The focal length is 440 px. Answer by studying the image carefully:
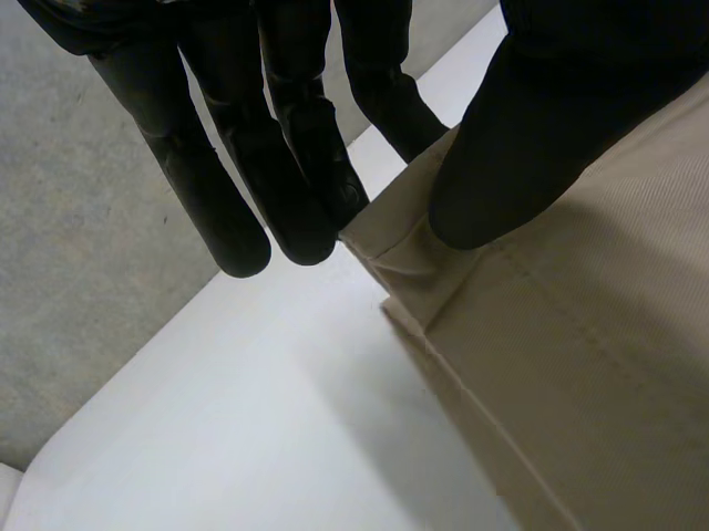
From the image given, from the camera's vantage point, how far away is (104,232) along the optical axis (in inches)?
21.10

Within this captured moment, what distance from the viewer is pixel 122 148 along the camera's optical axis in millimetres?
522

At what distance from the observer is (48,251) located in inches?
20.28

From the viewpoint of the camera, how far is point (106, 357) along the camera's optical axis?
1.875 feet

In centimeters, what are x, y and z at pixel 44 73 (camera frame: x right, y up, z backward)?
(-34.1, 21.5, -47.3)

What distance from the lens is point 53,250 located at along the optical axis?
0.517 metres

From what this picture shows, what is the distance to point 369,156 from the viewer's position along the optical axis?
57.3 cm

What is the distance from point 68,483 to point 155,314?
0.217m

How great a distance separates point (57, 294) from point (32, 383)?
0.394 feet

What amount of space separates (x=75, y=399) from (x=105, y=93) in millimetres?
391

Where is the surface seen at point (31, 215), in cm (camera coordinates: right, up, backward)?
(-37.5, 6.3, -49.9)

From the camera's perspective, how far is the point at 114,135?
0.515 metres

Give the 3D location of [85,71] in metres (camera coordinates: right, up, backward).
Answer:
(-0.305, 0.225, -0.488)

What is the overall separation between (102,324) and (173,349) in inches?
4.83

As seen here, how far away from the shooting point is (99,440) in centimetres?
46.2

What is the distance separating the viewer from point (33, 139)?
48.3 centimetres

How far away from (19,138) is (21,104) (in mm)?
37

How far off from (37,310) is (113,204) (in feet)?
0.521
